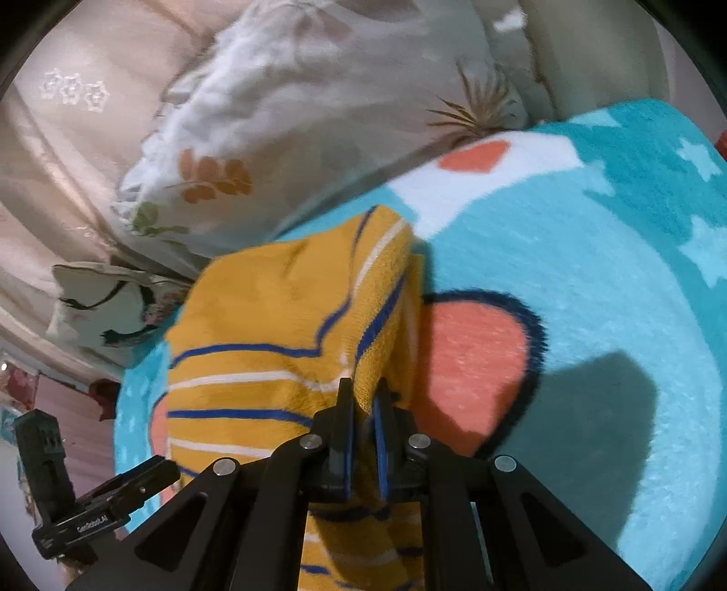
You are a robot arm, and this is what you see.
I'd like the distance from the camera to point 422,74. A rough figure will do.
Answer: About 0.14 m.
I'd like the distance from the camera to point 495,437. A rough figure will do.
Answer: About 0.11 m.
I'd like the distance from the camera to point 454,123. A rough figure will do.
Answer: About 0.18 m.
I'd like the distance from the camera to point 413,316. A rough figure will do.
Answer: About 0.15 m.
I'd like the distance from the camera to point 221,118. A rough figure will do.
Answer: About 0.16 m.
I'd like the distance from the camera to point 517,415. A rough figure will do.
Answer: About 0.11 m.
